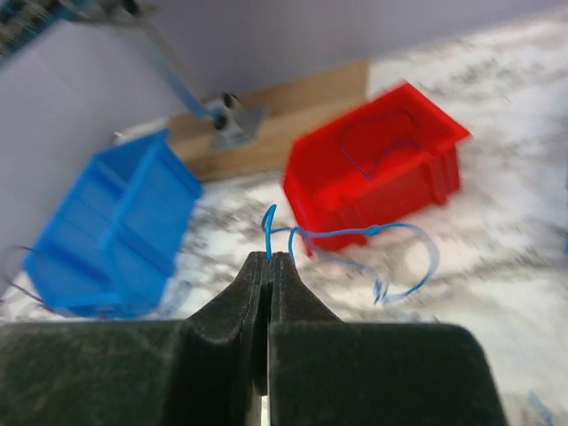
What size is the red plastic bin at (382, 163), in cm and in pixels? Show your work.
Real size ~ 18.2 cm
Edges: (294, 212), (459, 124)
Apparent size = sqrt((459 - 294)**2 + (212 - 124)**2) = 187 px
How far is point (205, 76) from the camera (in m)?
0.699
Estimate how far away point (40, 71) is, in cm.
75.9
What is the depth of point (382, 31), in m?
0.550
